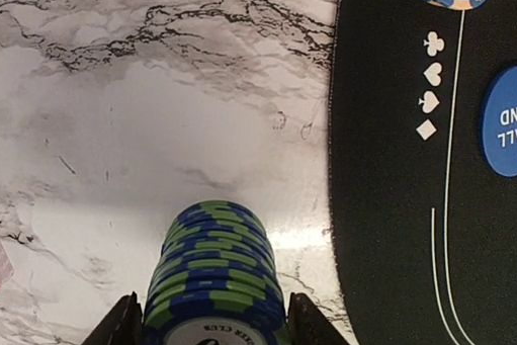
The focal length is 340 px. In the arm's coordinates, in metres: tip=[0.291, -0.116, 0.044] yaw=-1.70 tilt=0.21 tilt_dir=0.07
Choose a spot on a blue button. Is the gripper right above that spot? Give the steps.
Blue button: at (504, 122)
Spot straight below the gripper: (214, 311)
Gap right in the image ~ 0.120 m
Gap up in the image ~ 0.051 m
Image right, in the arm's axes = (cos(yaw), sin(yaw)) = (cos(-1.70), sin(-1.70)) = (-0.129, -0.992)
Image up, in the arm's axes = (-sin(yaw), cos(yaw)) = (0.992, -0.129)
Move = gap right * image right + gap up * image up = 0.120 * (-0.129, -0.992) + 0.051 * (0.992, -0.129) = (0.035, -0.126) m
Target = tip + move = (0.291, -0.116) + (0.035, -0.126) = (0.326, -0.242) m
Length of the move = sqrt(0.035**2 + (-0.126)**2) = 0.131 m
Lined up (within 0.02 m)? 0.131 >= 0.02, so no
